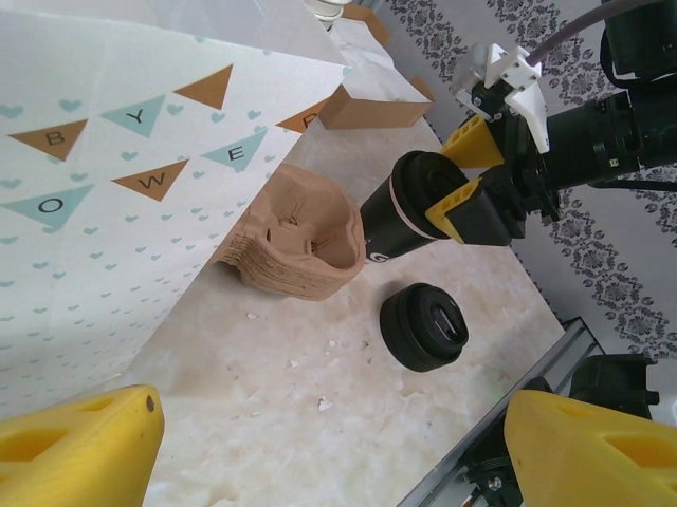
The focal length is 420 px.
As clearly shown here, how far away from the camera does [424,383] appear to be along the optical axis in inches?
16.87

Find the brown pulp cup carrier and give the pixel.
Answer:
[296, 248]

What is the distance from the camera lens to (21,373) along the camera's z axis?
0.17 m

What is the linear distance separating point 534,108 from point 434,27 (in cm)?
58.9

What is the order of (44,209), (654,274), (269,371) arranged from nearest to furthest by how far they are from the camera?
1. (44,209)
2. (269,371)
3. (654,274)

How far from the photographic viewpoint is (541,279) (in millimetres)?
720

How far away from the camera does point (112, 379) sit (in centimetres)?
27.6

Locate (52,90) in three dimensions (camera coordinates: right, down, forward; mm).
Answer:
(-45, -27, 66)

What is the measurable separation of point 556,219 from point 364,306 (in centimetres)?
20.1

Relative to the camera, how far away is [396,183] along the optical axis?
1.198 feet

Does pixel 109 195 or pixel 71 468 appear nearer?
pixel 71 468

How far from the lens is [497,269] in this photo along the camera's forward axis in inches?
24.43

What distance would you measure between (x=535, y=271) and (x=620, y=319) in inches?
5.65

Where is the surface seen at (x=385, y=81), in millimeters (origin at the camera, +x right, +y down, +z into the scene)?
(81, -261, 618)

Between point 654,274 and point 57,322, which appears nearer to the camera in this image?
point 57,322

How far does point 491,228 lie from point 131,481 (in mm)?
294

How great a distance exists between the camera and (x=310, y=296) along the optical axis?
0.34m

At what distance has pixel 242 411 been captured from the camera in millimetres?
314
